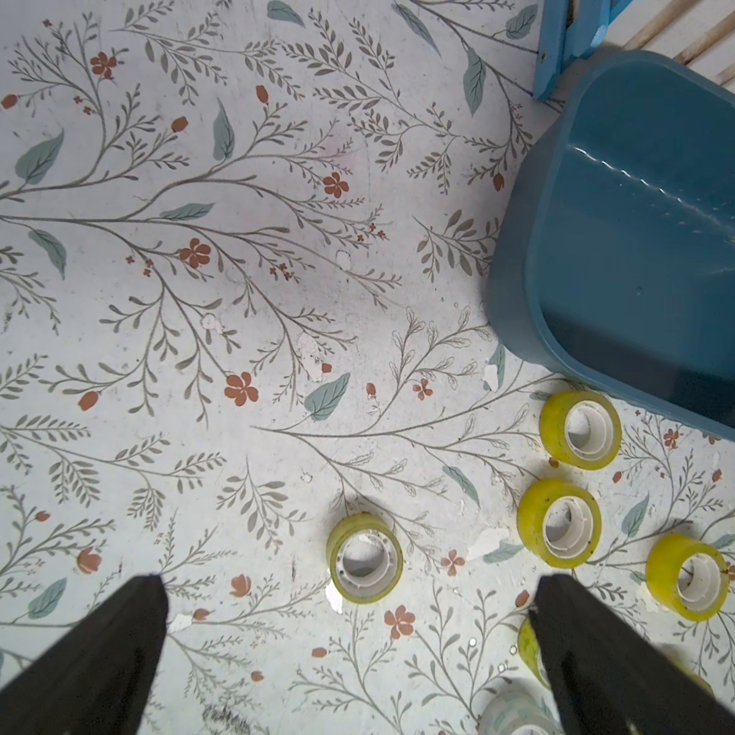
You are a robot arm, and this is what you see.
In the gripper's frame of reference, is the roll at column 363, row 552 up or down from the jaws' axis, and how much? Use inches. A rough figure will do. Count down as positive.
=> 5
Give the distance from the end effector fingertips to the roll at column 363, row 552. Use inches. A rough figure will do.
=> 6
